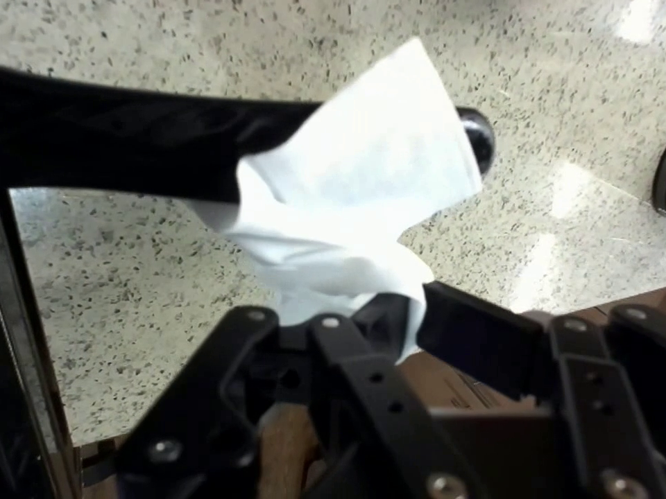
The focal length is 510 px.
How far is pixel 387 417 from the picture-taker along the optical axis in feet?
0.27

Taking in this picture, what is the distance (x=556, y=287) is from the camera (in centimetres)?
50.6

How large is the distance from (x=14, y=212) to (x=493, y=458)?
0.850 feet

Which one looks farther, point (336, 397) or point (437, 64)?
point (437, 64)

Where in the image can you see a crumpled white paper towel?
(356, 180)

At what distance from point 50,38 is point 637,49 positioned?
38.9 centimetres

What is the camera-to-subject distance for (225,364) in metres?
0.10

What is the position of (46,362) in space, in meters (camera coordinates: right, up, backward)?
(-0.175, -0.069, -0.307)

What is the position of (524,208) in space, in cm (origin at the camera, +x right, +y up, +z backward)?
(15.7, 3.4, -42.3)

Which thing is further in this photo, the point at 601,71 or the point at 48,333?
the point at 601,71

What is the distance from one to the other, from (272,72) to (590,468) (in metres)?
0.25

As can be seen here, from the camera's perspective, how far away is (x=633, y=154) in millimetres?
447

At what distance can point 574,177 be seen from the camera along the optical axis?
16.92 inches

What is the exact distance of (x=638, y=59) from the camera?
1.277 ft

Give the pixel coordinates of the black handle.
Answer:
[154,138]

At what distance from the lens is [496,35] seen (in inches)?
12.72

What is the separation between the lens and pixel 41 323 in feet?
0.96

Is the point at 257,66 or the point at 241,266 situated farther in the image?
the point at 241,266
